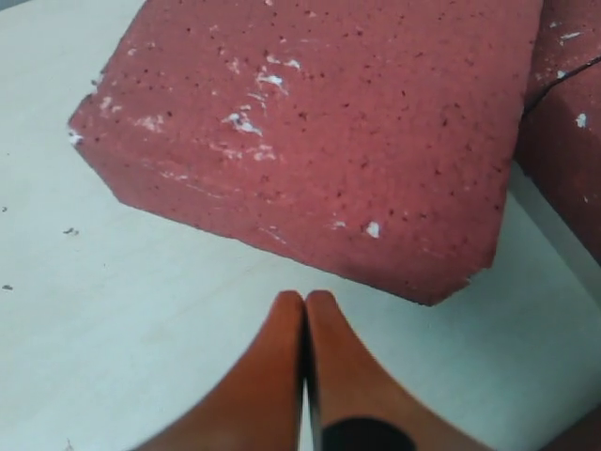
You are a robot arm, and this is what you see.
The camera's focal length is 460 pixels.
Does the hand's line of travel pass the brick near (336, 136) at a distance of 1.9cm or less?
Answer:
Nope.
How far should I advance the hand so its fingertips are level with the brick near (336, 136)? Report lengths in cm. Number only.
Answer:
2.9
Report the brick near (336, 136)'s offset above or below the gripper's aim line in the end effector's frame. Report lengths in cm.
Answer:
up by 4.4
